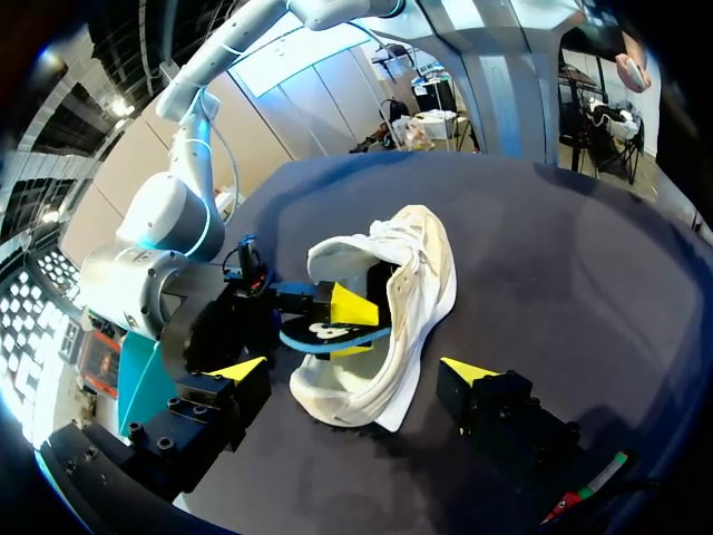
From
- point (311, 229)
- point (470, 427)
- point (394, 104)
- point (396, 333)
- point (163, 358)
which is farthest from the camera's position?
point (394, 104)

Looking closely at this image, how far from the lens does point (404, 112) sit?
2184 millimetres

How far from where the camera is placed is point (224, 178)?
1752 millimetres

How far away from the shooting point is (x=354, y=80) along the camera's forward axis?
6.674 feet

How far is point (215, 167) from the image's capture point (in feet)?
5.47

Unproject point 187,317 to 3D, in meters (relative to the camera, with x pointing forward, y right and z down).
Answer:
(0.127, -0.112, 0.029)

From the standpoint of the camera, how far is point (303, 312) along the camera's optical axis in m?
0.17

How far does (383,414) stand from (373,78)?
126.44 inches

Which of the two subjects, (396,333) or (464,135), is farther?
(464,135)

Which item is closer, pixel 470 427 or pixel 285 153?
pixel 470 427

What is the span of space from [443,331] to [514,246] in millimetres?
151

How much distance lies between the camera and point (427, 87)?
5.994 ft

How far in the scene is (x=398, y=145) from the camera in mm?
2123

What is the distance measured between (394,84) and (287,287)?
120.96 inches

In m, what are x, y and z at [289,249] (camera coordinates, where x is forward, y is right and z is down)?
(0.496, -0.142, -0.052)

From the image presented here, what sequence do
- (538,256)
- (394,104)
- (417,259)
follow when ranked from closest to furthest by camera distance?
(417,259) < (538,256) < (394,104)

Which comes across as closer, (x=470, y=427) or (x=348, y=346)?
(x=470, y=427)

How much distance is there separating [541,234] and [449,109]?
8.519 feet

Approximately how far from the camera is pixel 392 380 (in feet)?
0.59

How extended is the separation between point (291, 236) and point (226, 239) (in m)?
0.38

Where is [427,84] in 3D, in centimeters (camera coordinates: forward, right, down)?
(179.9, 76.5, -199.0)

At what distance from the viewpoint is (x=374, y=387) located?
0.17m

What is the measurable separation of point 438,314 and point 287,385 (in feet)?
0.73
